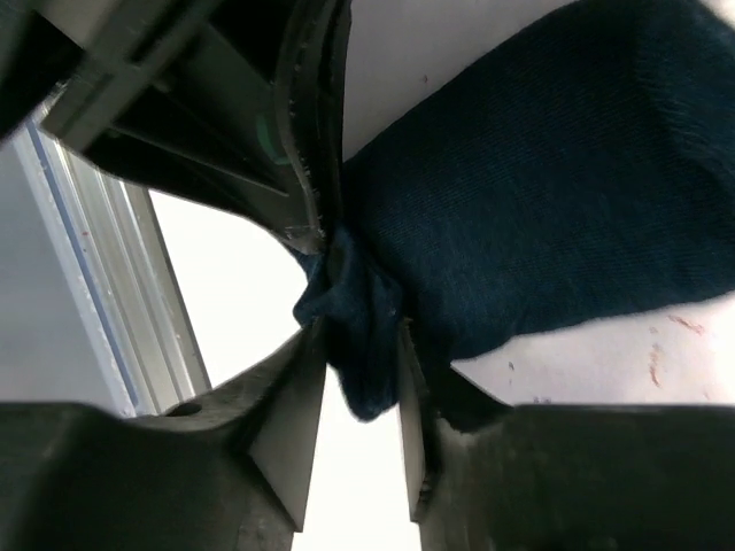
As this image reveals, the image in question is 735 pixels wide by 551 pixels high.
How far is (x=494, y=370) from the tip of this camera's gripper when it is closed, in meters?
0.053

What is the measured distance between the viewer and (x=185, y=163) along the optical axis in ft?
0.424

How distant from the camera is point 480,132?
133 millimetres

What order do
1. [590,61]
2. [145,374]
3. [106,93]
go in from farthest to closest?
1. [145,374]
2. [590,61]
3. [106,93]

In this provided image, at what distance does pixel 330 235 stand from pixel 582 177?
0.079 m

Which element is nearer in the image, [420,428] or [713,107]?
[420,428]

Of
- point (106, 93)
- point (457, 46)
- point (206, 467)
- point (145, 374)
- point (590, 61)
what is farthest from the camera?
point (145, 374)

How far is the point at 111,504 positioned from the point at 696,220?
0.422 ft

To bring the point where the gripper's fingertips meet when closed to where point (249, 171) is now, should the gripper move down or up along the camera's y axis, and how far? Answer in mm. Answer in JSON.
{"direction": "up", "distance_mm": 46}

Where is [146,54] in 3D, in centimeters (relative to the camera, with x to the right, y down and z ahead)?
(-4.1, -3.9, 7.9)

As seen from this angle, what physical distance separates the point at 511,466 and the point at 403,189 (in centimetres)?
12.6

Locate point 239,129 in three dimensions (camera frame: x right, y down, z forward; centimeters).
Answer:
(-3.3, -3.5, 10.9)

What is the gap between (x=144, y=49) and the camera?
78 mm

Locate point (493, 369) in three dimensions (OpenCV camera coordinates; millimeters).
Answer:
(42, 35, 164)

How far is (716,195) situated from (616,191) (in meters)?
0.022

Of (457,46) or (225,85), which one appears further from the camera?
(457,46)

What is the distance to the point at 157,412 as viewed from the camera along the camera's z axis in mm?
293

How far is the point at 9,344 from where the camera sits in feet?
1.243

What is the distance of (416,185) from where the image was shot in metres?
0.148

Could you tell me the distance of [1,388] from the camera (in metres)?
0.423

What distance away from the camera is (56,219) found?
0.274m

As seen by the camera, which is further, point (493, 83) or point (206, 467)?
point (493, 83)

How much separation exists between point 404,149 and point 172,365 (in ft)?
0.655

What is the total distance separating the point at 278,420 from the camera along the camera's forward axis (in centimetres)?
8.0

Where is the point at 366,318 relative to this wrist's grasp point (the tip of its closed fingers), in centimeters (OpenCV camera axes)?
(0.2, -0.3, 0.1)

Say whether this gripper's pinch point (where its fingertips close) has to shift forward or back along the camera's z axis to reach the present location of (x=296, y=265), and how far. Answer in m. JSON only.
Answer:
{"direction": "forward", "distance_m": 0.045}

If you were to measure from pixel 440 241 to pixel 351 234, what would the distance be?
30mm
